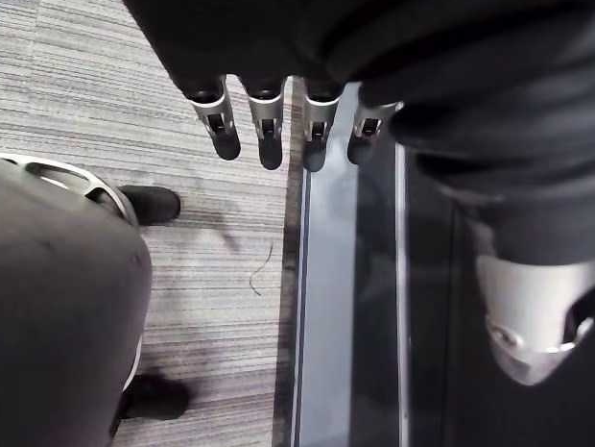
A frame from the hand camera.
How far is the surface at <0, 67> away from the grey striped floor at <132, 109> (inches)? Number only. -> 7.9
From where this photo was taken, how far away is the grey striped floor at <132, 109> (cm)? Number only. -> 54.9
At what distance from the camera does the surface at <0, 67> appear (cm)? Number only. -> 48.7
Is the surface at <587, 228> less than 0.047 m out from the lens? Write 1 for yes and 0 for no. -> 0
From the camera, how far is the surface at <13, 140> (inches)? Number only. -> 19.3
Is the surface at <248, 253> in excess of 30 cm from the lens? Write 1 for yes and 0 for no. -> 1
